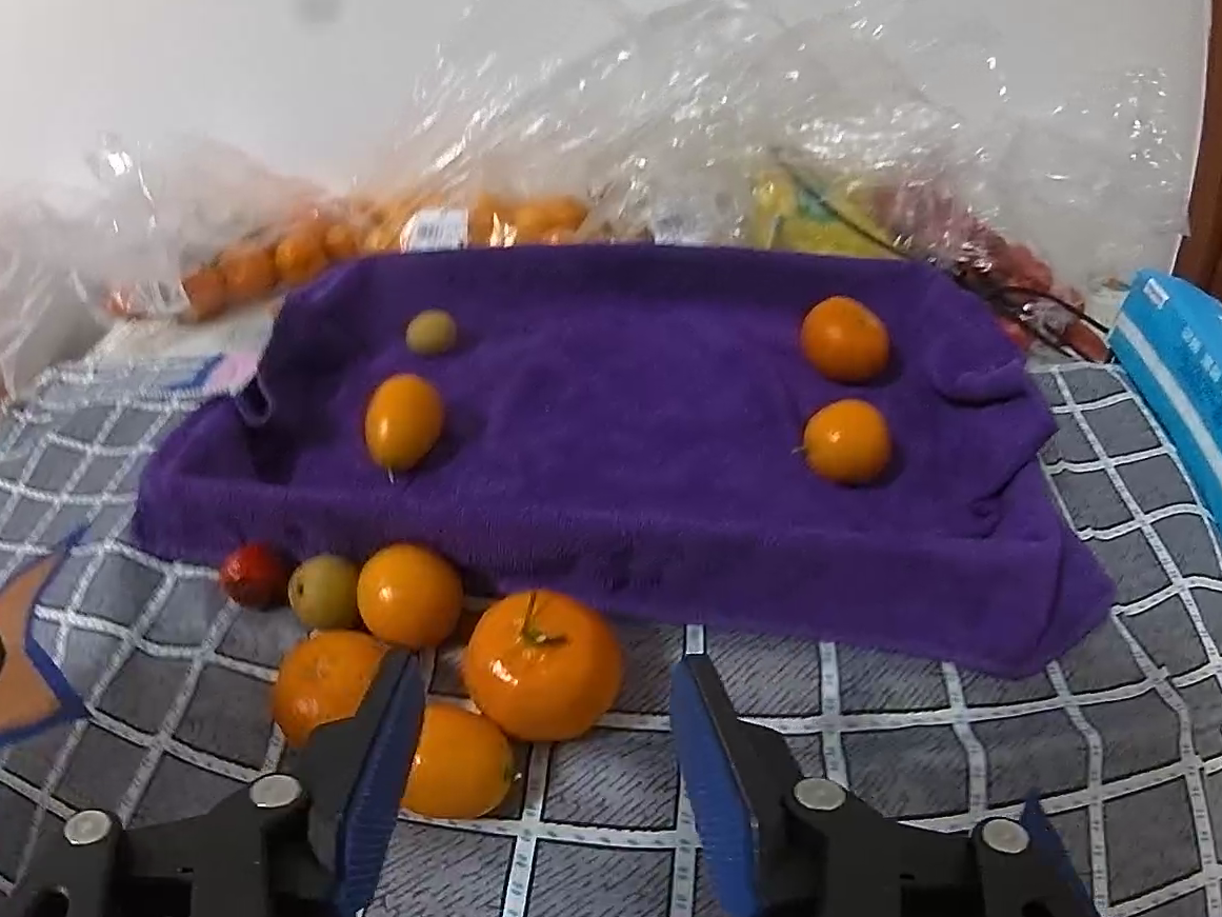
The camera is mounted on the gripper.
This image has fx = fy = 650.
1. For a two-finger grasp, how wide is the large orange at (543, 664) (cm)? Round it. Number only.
4
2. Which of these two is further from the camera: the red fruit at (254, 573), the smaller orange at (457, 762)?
red fruit
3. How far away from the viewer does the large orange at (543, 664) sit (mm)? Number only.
163
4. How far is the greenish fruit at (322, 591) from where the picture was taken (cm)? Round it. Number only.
20
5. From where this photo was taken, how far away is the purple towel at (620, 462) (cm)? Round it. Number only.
25
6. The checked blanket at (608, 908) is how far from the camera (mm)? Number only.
142
